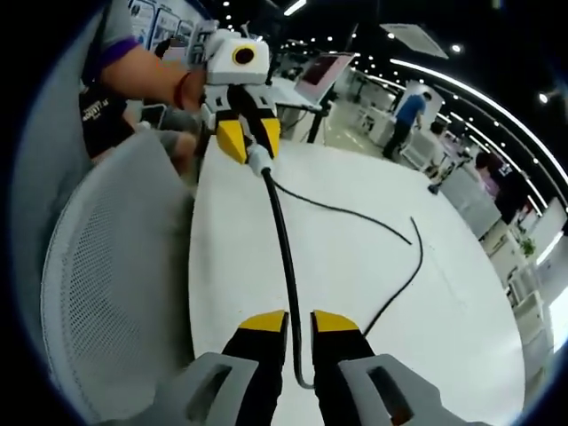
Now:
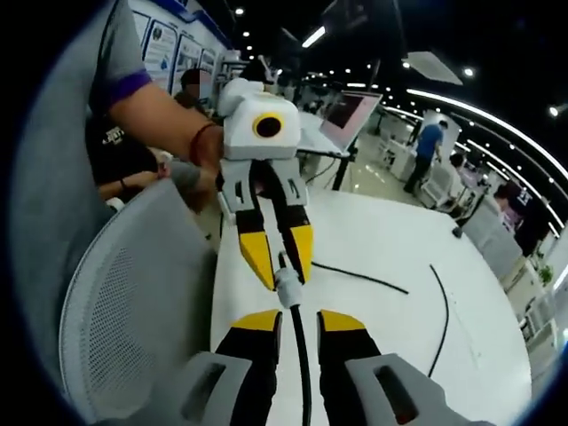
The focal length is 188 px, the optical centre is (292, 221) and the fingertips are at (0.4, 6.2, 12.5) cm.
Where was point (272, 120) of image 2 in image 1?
[247, 51]
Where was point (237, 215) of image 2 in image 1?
[217, 114]
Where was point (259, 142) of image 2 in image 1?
[236, 68]
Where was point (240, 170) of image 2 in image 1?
[220, 91]
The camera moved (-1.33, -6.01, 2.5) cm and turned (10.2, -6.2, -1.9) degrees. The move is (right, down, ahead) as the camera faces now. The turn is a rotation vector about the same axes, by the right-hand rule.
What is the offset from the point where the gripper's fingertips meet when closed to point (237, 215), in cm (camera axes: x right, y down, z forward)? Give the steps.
Same point in image 1: (217, 114)
Lens distortion: too large to triangulate
Depth ≈ 16.2 cm
Right of the camera ≈ -4.9 cm
Down from the camera ≈ -0.6 cm
From the fingertips = (right, down, depth) − fingertips = (-4.9, -0.6, 16.2) − (0.4, 6.2, 12.5) = (-5.3, -6.8, 3.7) cm
Between the fingers? no
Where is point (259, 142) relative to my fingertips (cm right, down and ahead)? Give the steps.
Same point in image 1: (236, 68)
Lens distortion: too large to triangulate
Depth ≈ 17.0 cm
Right of the camera ≈ -3.3 cm
Down from the camera ≈ -7.7 cm
From the fingertips = (right, down, depth) − fingertips = (-3.3, -7.7, 17.0) − (0.4, 6.2, 12.5) = (-3.7, -13.9, 4.5) cm
Between the fingers? no
